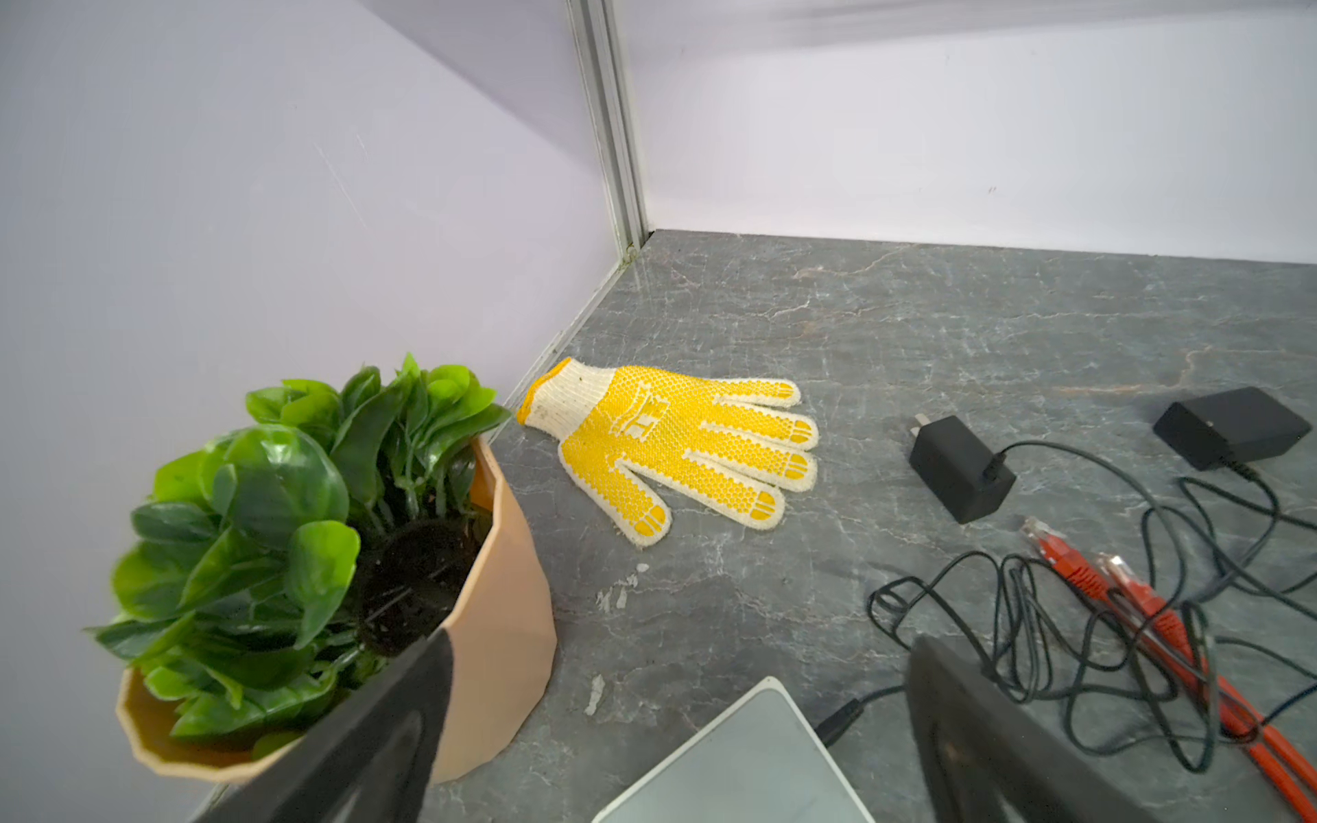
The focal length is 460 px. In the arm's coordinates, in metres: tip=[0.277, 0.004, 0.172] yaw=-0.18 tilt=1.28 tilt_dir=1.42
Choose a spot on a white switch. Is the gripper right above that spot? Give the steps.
White switch: pixel (741, 770)
Where the gripper would land: (705, 812)
Offset right in the picture: about 0.018 m
Offset up in the picture: about 0.013 m
Picture right, in the arm's axes = (cos(yaw), sin(yaw)) = (cos(-0.18), sin(-0.18)) = (0.984, -0.179)
Picture up, in the arm's axes = (-sin(yaw), cos(yaw)) = (0.179, 0.984)
Move = offset right * picture right + offset up * picture up = 0.018 * (0.984, -0.179) + 0.013 * (0.179, 0.984) = (0.020, 0.010) m
Goal = tip + move = (0.277, 0.004) + (0.020, 0.010) = (0.297, 0.014) m
Distance to move = sqrt(0.020^2 + 0.010^2) = 0.022 m
Lined up (within 0.02 m)? 0.022 >= 0.02, so no
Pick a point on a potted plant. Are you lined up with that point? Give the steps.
Potted plant: pixel (341, 556)
Where the gripper would land: (705, 812)
Offset right in the picture: about -0.099 m
Offset up in the picture: about 0.040 m
Picture right, in the arm's axes = (cos(yaw), sin(yaw)) = (cos(-0.18), sin(-0.18)) = (0.984, -0.179)
Picture up, in the arm's axes = (-sin(yaw), cos(yaw)) = (0.179, 0.984)
Move = offset right * picture right + offset up * picture up = -0.099 * (0.984, -0.179) + 0.040 * (0.179, 0.984) = (-0.090, 0.057) m
Goal = tip + move = (0.277, 0.004) + (-0.090, 0.057) = (0.187, 0.061) m
Distance to move = sqrt((-0.090)^2 + 0.057^2) = 0.107 m
Lined up (within 0.02 m)? 0.107 >= 0.02, so no
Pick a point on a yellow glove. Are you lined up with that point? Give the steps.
Yellow glove: pixel (678, 450)
Where the gripper would land: (705, 812)
Offset right in the picture: about -0.006 m
Offset up in the picture: about 0.193 m
Picture right, in the arm's axes = (cos(yaw), sin(yaw)) = (cos(-0.18), sin(-0.18)) = (0.984, -0.179)
Picture up, in the arm's axes = (-sin(yaw), cos(yaw)) = (0.179, 0.984)
Move = offset right * picture right + offset up * picture up = -0.006 * (0.984, -0.179) + 0.193 * (0.179, 0.984) = (0.029, 0.191) m
Goal = tip + move = (0.277, 0.004) + (0.029, 0.191) = (0.306, 0.195) m
Distance to move = sqrt(0.029^2 + 0.191^2) = 0.193 m
Lined up (within 0.02 m)? 0.193 >= 0.02, so no
